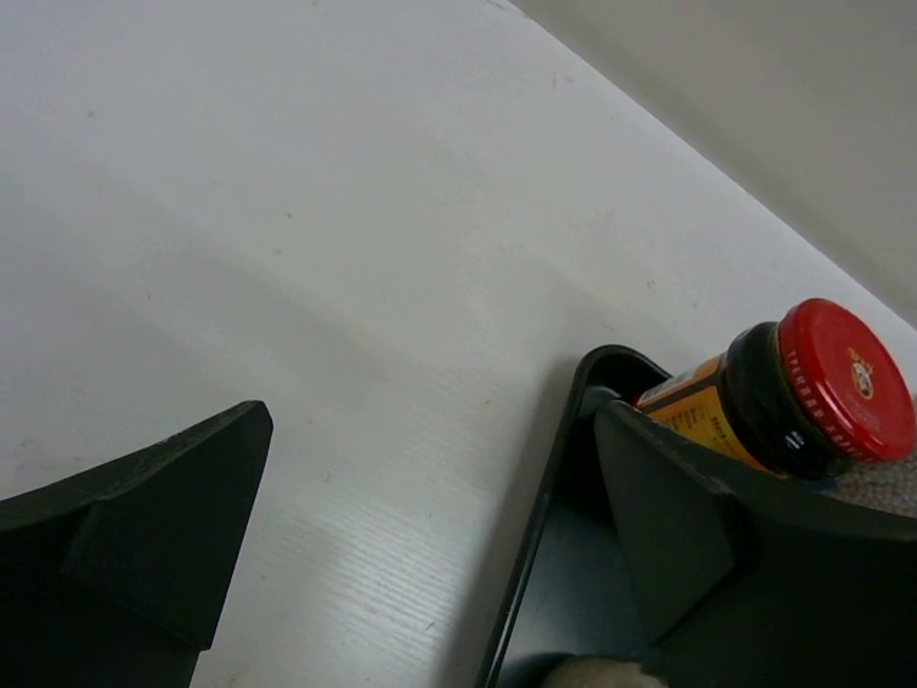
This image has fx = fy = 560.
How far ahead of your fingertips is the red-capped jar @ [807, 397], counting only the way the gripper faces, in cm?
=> 2.9 centimetres
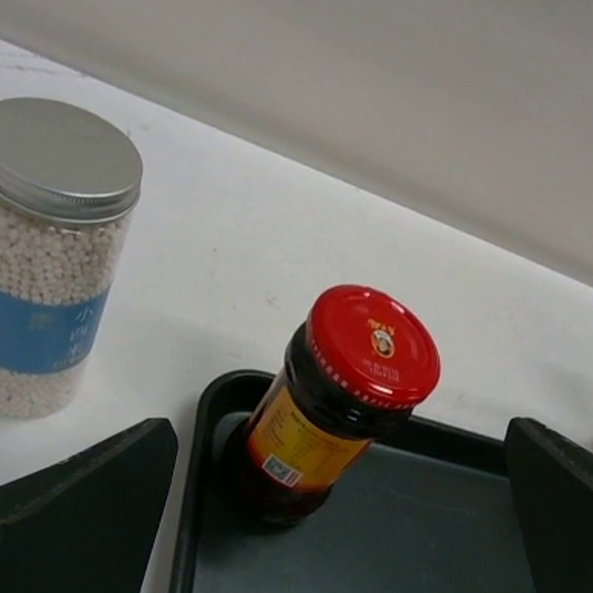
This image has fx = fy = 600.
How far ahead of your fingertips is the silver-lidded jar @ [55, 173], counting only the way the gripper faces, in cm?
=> 10.6 centimetres
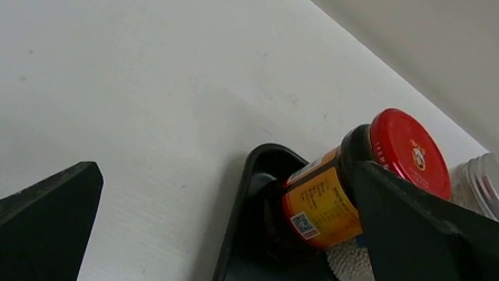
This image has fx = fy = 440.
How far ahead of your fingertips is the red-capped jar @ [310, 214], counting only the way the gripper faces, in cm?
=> 5.3 centimetres
